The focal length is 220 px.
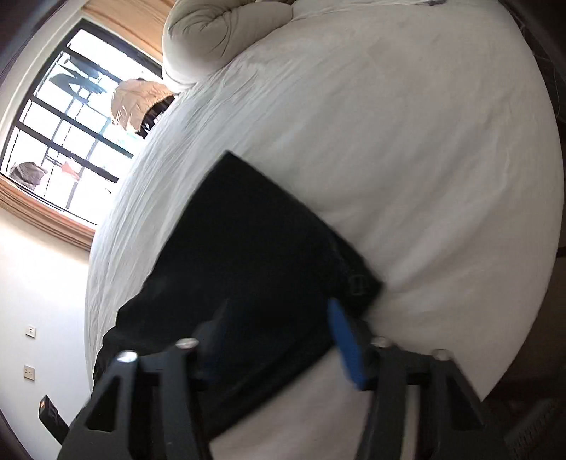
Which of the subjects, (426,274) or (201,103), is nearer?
(426,274)

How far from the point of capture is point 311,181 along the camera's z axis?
155 mm

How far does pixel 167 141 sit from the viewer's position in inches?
20.36

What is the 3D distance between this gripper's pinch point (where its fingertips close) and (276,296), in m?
0.011

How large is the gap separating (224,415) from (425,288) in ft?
0.520

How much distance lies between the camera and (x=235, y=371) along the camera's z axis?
0.414 ft

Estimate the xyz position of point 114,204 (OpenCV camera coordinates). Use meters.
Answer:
(-0.804, -0.196, 0.808)

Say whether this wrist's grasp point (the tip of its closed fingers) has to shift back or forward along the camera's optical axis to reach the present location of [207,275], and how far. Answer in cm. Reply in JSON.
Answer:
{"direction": "forward", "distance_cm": 4.1}

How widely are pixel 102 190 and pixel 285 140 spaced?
10.310 feet

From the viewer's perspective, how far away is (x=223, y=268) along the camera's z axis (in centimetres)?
16.2

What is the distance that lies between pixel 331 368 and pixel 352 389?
0.017 metres

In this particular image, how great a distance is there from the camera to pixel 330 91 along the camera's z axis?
0.185 m

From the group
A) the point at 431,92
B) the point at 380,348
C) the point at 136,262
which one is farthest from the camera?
the point at 136,262

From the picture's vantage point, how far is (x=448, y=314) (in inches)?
3.16

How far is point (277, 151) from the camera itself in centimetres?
19.1

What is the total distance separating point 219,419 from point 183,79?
1.206 meters

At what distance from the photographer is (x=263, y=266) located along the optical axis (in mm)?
139

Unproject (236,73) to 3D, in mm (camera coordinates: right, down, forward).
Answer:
(-122, -454, 438)

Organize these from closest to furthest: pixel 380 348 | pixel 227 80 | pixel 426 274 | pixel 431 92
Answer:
pixel 380 348
pixel 426 274
pixel 431 92
pixel 227 80

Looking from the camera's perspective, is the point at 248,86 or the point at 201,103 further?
the point at 201,103

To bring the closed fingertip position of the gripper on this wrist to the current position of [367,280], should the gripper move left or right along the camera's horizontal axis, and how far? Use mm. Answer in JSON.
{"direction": "right", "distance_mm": 42}

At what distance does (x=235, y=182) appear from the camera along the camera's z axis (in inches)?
6.91

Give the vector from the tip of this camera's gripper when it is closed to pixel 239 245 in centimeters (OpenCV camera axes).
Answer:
(-3.2, -3.7, 2.8)

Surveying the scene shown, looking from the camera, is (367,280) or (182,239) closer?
(367,280)

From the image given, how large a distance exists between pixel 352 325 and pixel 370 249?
0.049m

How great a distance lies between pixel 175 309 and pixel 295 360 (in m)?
0.131

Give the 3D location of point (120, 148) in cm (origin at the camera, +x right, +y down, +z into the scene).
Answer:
(-180.2, -108.4, 176.6)
